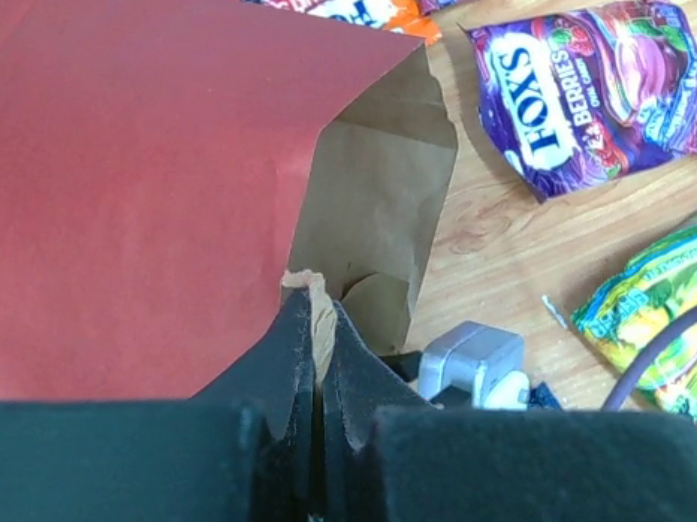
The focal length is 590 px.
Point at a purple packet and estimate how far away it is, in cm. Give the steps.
Position in the image: (599, 94)
Edges: (574, 12), (614, 177)
Apparent size = √((614 − 574)² + (177 − 12)²) = 170 px
True size ≈ 11.8 cm
Distance = focal length × true size ÷ apparent size = 590 × 11.8 ÷ 170 = 41.0 cm
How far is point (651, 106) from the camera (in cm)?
38.8
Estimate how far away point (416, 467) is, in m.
0.032
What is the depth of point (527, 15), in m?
0.427
